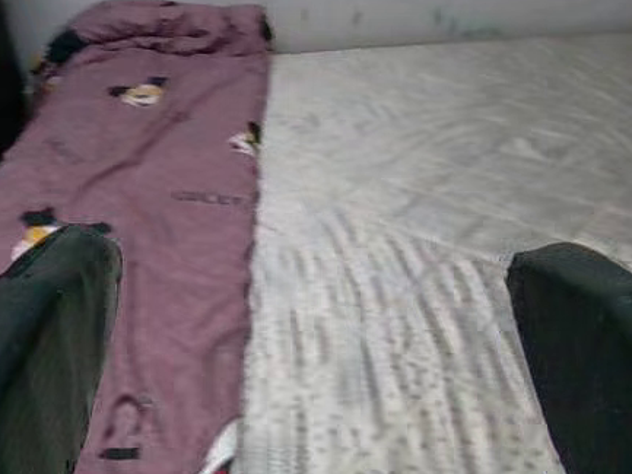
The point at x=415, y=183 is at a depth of 33.9 in.
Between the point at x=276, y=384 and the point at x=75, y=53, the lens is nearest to the point at x=276, y=384.
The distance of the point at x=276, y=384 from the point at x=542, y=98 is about 31.5 in.
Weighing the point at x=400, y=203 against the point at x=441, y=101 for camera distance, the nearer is the point at x=400, y=203.
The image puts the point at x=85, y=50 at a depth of 48.5 in.
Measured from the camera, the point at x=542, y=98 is 43.4 in away.
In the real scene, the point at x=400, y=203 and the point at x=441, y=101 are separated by 14.5 in, point to point.
